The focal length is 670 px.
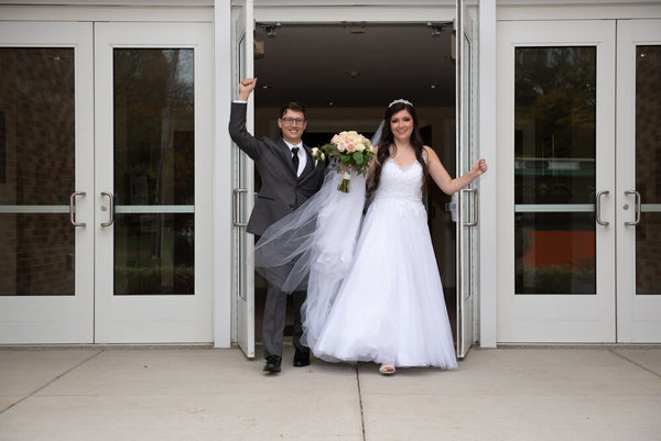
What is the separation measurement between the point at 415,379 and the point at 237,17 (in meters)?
2.77

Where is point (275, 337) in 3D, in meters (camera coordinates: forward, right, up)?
(4.11, -0.33, -0.71)

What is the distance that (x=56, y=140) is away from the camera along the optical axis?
4785 mm

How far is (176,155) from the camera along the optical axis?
15.9 ft

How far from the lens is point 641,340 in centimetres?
479

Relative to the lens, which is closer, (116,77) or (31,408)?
(31,408)

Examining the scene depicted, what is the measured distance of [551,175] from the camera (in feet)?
15.8

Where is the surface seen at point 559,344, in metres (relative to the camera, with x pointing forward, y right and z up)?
(4.78, 1.62, -0.88)

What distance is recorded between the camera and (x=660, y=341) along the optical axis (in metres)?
4.79

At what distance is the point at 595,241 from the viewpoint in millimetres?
4785

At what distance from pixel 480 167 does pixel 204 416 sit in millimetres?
2136

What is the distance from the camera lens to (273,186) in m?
4.21

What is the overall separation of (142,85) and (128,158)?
1.76ft

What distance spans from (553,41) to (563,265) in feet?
5.26

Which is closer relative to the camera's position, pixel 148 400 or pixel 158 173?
pixel 148 400

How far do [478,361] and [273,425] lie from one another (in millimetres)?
1772

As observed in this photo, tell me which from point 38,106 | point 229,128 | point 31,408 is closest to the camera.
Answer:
point 31,408

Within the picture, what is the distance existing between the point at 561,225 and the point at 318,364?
2.01 meters

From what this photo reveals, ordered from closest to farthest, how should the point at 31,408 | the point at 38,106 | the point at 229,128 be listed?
the point at 31,408, the point at 229,128, the point at 38,106

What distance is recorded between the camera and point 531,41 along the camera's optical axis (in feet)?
15.7

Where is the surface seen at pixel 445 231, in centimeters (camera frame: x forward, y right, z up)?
(955, 164, -16)

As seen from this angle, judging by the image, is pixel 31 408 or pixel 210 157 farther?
pixel 210 157

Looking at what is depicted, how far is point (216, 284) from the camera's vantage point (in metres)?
4.76
